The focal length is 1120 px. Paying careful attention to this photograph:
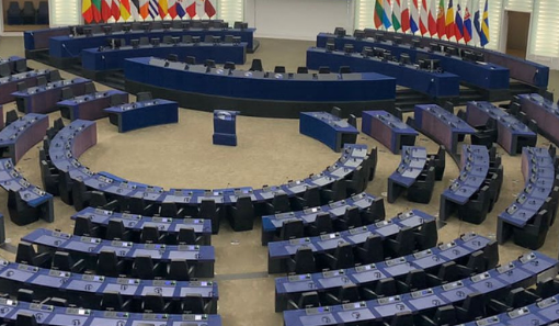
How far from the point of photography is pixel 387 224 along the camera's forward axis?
23922mm

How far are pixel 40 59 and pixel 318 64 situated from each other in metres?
9.87

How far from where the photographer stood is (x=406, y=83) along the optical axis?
1423 inches

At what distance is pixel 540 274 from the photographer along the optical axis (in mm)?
22367

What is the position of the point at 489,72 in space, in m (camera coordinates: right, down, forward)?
(6.50, -2.78, 35.45)

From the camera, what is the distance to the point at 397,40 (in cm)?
3936

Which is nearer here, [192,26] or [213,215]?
[213,215]

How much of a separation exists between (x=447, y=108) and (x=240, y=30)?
9179mm

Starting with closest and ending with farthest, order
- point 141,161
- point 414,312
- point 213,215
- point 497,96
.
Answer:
point 414,312 < point 213,215 < point 141,161 < point 497,96

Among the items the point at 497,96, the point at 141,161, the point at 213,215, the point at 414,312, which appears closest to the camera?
the point at 414,312

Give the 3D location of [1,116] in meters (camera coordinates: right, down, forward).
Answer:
(-8.10, -1.35, 32.46)

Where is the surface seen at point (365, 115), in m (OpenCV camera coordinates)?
(2.49, -1.37, 33.03)

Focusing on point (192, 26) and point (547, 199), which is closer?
point (547, 199)

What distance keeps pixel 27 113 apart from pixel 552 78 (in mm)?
17503

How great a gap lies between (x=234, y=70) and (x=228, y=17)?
8.74 m

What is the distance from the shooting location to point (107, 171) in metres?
29.4

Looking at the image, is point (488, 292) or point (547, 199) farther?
point (547, 199)

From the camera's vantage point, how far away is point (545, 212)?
2494 centimetres

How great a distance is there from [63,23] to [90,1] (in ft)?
5.98

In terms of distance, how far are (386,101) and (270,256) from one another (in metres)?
12.8

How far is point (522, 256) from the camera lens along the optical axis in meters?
22.6

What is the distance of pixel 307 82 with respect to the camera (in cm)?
3399

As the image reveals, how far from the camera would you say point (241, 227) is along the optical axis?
84.2ft
